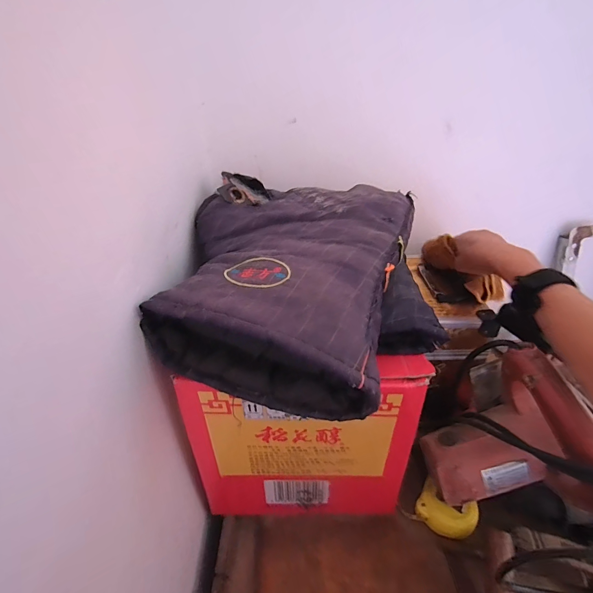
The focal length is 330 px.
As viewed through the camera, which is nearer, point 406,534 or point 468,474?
point 468,474

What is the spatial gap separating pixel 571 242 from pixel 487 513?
19.72 inches

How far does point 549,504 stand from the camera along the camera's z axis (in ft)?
1.29

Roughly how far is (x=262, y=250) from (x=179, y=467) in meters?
0.27

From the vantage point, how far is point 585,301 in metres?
0.30

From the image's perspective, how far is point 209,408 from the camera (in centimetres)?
32.0

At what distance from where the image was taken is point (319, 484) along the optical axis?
1.314 ft

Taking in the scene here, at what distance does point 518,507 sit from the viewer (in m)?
0.42

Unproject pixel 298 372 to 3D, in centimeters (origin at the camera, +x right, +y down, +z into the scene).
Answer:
(0.2, 6.0, 25.4)

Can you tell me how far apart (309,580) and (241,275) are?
36.3cm

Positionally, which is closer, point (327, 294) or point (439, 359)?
point (327, 294)

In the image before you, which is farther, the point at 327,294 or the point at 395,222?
the point at 395,222

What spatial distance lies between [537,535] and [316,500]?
0.26m

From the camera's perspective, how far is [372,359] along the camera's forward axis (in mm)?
246

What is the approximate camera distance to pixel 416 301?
0.32 meters

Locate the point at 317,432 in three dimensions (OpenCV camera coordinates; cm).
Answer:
(2.2, 14.2, 33.8)

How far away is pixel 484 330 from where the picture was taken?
42.7cm

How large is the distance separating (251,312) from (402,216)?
229 mm

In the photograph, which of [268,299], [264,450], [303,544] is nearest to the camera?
[268,299]

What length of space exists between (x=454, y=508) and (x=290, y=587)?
0.706ft

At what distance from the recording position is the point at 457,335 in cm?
44.0

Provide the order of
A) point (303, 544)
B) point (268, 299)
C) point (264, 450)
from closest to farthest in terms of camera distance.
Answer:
point (268, 299), point (264, 450), point (303, 544)

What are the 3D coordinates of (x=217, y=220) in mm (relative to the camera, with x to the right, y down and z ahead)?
(-100, -96, 410)
